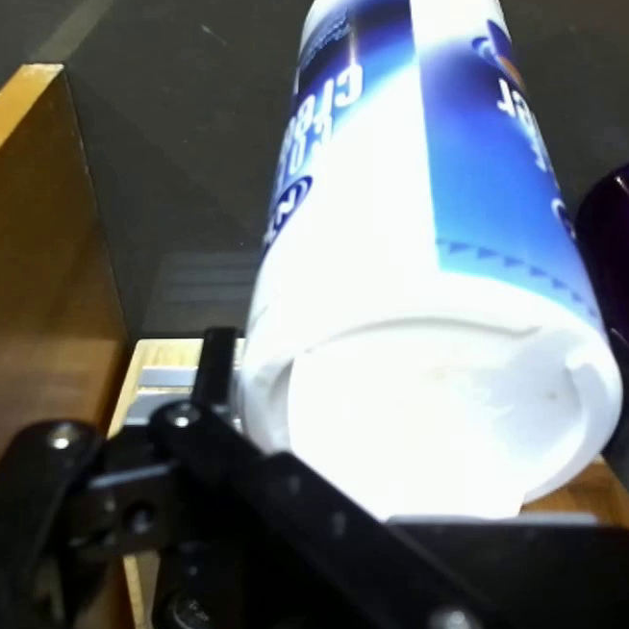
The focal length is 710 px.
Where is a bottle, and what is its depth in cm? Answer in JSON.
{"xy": [428, 378], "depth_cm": 13.3}
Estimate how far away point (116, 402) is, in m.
0.396
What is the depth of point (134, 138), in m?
0.337
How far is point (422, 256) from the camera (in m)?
0.127
